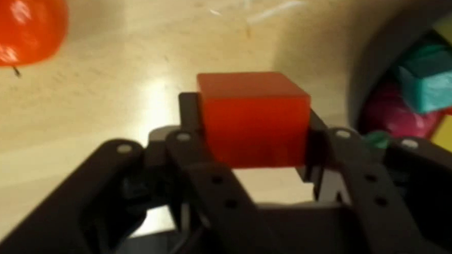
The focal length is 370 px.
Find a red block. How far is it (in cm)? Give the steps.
Position in the image: (256, 124)
Opposite edges: (200, 121), (309, 118)
Apparent size = sqrt((309 - 200)^2 + (121 - 118)^2) = 109 px
Physical size ≈ 4.0 cm
Distance = focal length * physical size / apparent size = 370 * 4.0 / 109 = 13.6 cm
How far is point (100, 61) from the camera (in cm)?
29.6
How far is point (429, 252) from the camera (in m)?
0.071
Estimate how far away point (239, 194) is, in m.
0.090
